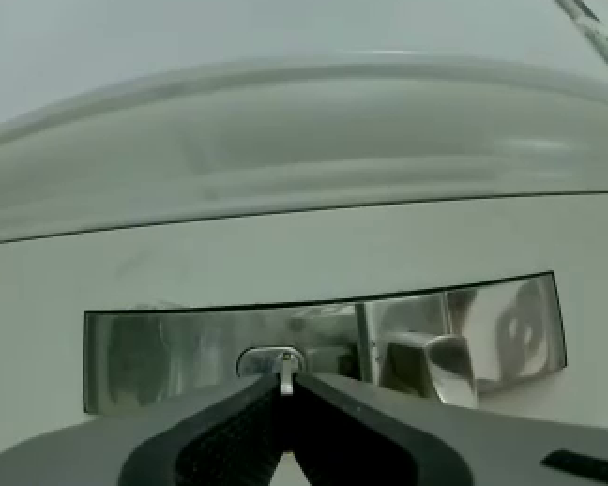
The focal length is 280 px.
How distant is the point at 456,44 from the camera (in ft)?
0.656

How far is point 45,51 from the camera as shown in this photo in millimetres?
225

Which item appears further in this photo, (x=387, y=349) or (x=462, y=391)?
(x=387, y=349)

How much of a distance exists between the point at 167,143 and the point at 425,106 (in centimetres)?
18.3

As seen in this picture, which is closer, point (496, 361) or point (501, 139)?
point (496, 361)

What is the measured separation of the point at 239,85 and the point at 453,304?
0.201 meters

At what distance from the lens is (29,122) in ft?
0.572

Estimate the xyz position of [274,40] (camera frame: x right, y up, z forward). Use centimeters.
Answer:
(-2.1, 16.0, 19.4)

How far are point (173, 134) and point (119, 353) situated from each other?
152 millimetres

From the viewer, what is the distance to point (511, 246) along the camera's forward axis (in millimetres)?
178

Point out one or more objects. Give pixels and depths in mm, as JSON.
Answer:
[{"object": "keyhole", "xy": [273, 359], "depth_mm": 151}, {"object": "steel lock plate", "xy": [151, 353], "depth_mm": 153}]

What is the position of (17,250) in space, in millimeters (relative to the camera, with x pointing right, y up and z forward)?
(-234, -7, 170)

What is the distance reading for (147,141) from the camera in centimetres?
17.7

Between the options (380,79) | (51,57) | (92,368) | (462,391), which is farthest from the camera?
(51,57)

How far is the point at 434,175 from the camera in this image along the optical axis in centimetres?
18.7

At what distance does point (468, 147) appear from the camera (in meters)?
0.187

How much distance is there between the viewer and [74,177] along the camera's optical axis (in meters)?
0.175

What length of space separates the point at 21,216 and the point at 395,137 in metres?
0.301
